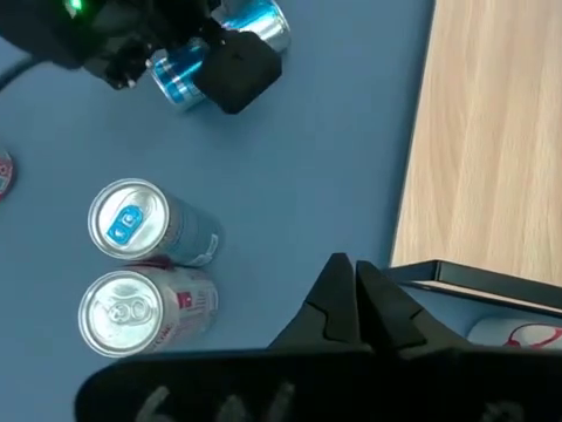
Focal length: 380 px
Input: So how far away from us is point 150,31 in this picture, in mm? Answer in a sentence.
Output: Looking through the camera, point 150,31 is about 265 mm away.
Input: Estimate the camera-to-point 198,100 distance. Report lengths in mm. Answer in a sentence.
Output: Seen from the camera, point 198,100 lies at a depth of 384 mm.
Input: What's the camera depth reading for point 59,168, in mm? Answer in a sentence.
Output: Measured from the camera, point 59,168 is 405 mm away.
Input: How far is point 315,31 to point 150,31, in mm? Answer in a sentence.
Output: A straight line from point 315,31 to point 150,31 would be 206 mm long.
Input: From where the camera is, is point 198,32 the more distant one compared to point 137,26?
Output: yes
